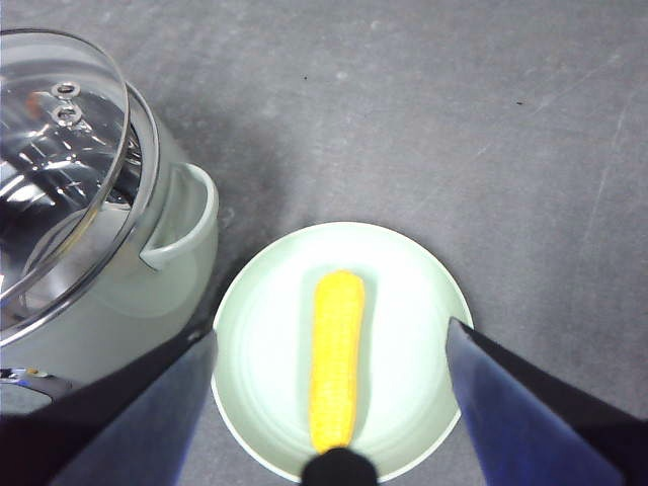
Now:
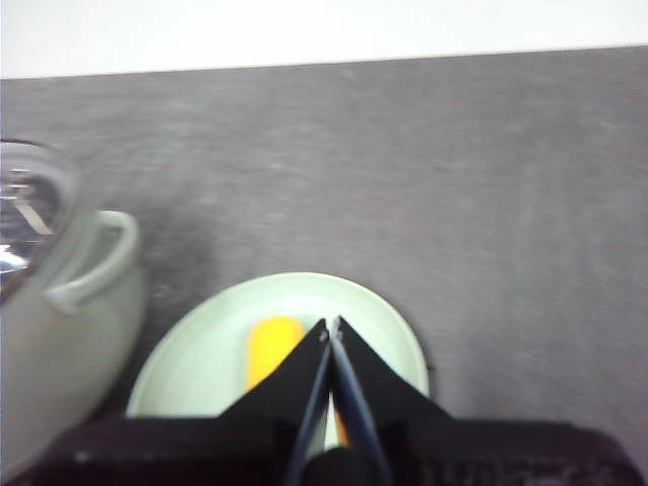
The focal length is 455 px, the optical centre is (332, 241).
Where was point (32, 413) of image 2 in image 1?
[134, 347]
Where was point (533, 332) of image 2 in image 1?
[582, 311]
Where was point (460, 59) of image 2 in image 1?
out of view
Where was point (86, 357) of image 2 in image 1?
[175, 299]
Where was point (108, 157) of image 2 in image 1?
[163, 40]
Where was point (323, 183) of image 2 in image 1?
[392, 106]
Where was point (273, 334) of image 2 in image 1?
[339, 291]
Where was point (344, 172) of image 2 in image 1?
[416, 94]
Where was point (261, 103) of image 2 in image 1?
out of view
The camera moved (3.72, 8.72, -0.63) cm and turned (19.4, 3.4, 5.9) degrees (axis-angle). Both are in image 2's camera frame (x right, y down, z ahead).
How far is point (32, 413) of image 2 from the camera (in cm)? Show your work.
In image 1: (134, 347)
Lens distortion: small
Corrected for the turn = (134, 347) rotated by (-19.4, -3.4, -5.9) degrees = (88, 565)
Disparity in y = 565 - 413 = 152 px
Pixels from centre = 565 - 241 = 324 px
Depth = (focal length * move down - pixels from centre * move ahead) / disparity = (455 * 8.72 - 324 * (-0.63)) / 152 = (3967.6 - (-204.12)) / 152 = 4171.72 / 152 = 27.4 cm
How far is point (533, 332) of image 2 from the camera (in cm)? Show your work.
In image 1: (582, 311)
Lens distortion: small
Corrected for the turn = (582, 311) rotated by (-19.4, -3.4, -5.9) degrees = (587, 450)
Disparity in y = 450 - 332 = 118 px
Pixels from centre = 450 - 241 = 209 px
Depth = (focal length * move down - pixels from centre * move ahead) / disparity = (455 * 8.72 - 209 * (-0.63)) / 118 = (3967.6 - (-131.67)) / 118 = 4099.27 / 118 = 34.7 cm
